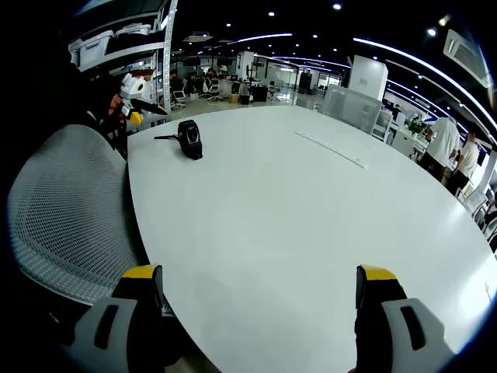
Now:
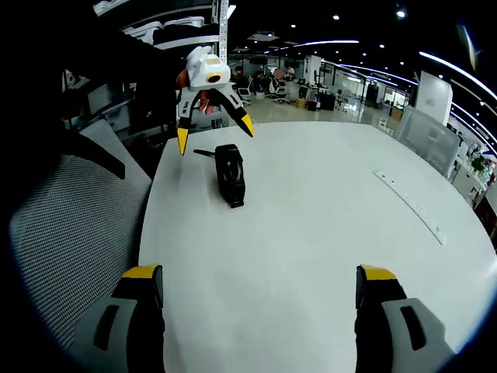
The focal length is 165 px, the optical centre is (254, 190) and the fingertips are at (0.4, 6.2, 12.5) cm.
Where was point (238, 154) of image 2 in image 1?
[195, 124]
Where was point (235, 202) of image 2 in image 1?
[196, 155]
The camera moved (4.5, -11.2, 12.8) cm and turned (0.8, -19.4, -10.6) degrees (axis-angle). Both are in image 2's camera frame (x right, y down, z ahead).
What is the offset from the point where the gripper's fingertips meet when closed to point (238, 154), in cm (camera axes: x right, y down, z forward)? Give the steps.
Match in image 1: (195, 124)
Lens distortion: too large to triangulate
Depth by eye ≈ 27.8 cm
Right of the camera ≈ -2.8 cm
Down from the camera ≈ -6.3 cm
Offset = (right, down, depth) - fingertips = (-2.8, -6.3, 27.8) - (0.4, 6.2, 12.5) = (-3.2, -12.5, 15.3) cm
Between the fingers? no
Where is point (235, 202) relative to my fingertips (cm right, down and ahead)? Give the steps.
Match in image 1: (196, 155)
Lens distortion: too large to triangulate
Depth by eye ≈ 28.7 cm
Right of the camera = (x - centre x) · depth / focal length = (235 - 254) · 28.7 / 165 = -3.3 cm
Down from the camera = (y - centre y) · depth / focal length = (202 - 190) · 28.7 / 165 = 2.1 cm
Offset = (right, down, depth) - fingertips = (-3.3, 2.1, 28.7) - (0.4, 6.2, 12.5) = (-3.7, -4.1, 16.2) cm
Between the fingers? no
